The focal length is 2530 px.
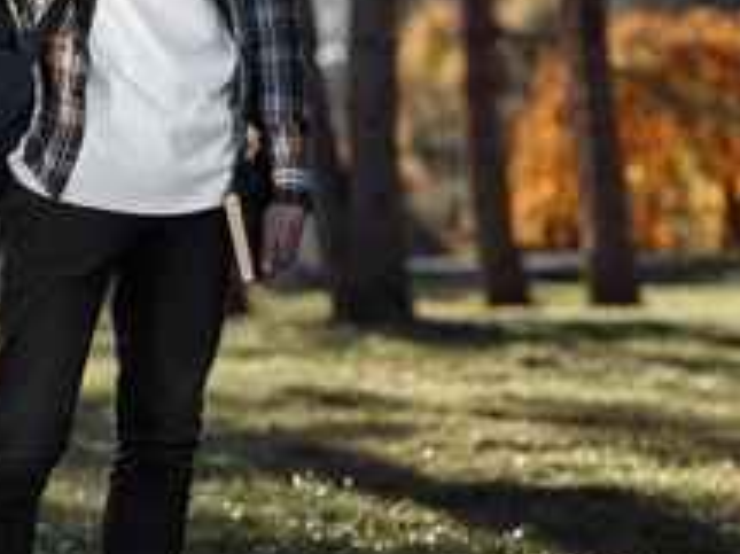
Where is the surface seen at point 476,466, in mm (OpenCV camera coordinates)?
(405, 717, 9635)

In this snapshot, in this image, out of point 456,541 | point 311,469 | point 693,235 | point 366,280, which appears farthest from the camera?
point 693,235

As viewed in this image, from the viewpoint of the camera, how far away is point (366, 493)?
29.3 feet

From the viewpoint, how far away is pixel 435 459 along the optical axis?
990 cm

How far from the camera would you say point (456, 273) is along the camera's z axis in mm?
27265

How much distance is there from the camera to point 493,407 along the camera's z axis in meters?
11.9

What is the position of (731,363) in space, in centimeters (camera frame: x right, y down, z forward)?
(203, 49, 1421)

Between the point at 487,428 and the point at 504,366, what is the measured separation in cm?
328

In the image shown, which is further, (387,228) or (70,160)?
(387,228)

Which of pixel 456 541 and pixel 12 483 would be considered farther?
pixel 456 541

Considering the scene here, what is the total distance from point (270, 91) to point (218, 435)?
21.5 ft

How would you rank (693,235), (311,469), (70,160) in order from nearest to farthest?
1. (70,160)
2. (311,469)
3. (693,235)

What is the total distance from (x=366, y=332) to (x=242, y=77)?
12329 millimetres

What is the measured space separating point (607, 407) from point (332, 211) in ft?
19.2

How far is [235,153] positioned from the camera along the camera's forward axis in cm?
463

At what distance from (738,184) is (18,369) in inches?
1037

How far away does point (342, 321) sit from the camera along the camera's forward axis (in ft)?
57.7

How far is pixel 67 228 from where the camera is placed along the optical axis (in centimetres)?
451

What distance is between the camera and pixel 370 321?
17.4 metres

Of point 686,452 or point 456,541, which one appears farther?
point 686,452

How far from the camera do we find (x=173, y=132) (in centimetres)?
453

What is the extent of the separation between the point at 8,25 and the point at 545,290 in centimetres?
1940

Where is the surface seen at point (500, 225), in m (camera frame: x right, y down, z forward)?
(1.06, -0.42, 20.57)
